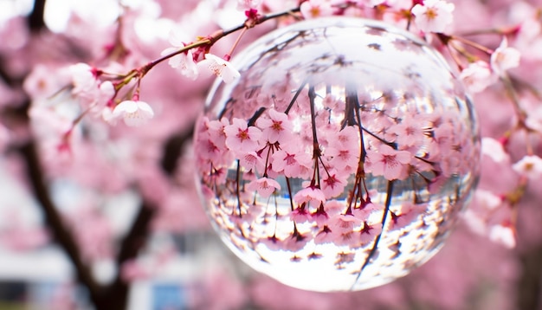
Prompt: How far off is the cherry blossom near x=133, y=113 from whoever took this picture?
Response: 550 millimeters

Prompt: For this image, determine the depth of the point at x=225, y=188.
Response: 546 millimeters

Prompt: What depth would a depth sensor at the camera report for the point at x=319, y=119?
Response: 513 millimeters

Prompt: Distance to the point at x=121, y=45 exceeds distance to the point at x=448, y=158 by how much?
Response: 171 millimeters

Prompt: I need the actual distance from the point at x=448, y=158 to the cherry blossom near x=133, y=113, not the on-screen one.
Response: 200 millimeters

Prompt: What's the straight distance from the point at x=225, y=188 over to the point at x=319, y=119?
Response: 79 millimeters

